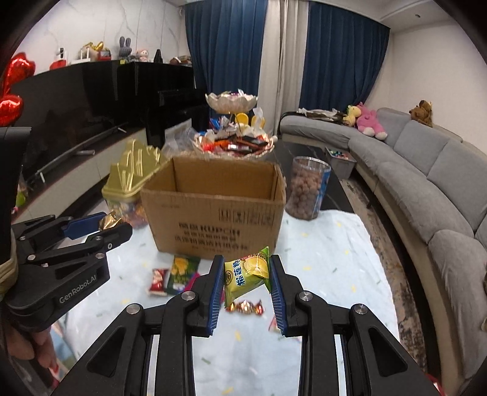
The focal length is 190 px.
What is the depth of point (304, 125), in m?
1.727
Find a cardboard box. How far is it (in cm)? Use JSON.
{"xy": [205, 208], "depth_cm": 27.6}
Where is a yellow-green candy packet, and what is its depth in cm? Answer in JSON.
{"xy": [246, 274], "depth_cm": 10.2}
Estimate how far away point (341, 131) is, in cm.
168.1
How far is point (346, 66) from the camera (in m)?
1.778
